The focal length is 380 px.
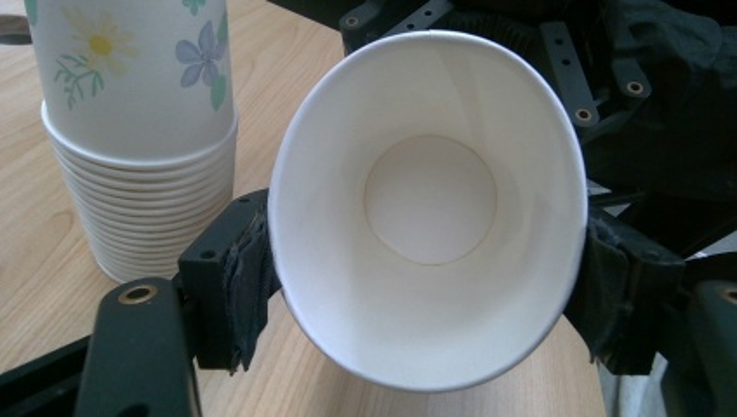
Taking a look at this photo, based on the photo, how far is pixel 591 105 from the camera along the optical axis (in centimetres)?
13.3

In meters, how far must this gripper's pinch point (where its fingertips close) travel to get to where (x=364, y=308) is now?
0.030

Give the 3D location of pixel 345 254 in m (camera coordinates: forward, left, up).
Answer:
(0.111, 0.007, -0.013)

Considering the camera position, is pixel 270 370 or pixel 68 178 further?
pixel 270 370

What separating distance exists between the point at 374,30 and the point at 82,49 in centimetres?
10.1

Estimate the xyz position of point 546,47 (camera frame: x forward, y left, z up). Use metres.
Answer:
(0.143, -0.068, 0.061)

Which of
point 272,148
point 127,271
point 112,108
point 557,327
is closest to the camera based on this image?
point 112,108

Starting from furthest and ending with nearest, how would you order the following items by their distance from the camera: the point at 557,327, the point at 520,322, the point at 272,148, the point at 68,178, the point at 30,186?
the point at 272,148 → the point at 557,327 → the point at 30,186 → the point at 68,178 → the point at 520,322

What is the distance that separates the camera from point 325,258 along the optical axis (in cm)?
9.8

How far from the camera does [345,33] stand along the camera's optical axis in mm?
151

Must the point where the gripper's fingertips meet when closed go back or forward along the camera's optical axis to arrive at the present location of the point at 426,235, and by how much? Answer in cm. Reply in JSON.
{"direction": "forward", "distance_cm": 2.7}

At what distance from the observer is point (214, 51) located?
13.4cm

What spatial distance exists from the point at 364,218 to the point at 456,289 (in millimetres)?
46

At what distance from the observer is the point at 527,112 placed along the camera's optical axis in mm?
84

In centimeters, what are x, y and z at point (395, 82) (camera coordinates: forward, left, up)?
(9.1, -0.7, 3.1)

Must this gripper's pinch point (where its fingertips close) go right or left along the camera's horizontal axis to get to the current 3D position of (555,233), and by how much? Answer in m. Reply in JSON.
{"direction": "right", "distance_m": 0.032}

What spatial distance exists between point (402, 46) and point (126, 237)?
15.5 centimetres

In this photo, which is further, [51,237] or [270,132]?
[270,132]

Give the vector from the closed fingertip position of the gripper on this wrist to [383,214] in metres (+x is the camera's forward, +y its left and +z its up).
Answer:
(0.030, 0.004, 0.000)

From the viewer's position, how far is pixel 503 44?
163 mm

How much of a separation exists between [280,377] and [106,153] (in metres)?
0.131

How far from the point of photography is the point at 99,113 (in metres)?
0.126

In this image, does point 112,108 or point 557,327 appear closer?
point 112,108

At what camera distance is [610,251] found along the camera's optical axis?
73 mm

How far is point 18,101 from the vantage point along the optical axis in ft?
0.858

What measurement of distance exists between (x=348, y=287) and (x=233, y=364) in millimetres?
34

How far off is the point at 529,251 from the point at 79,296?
214 millimetres
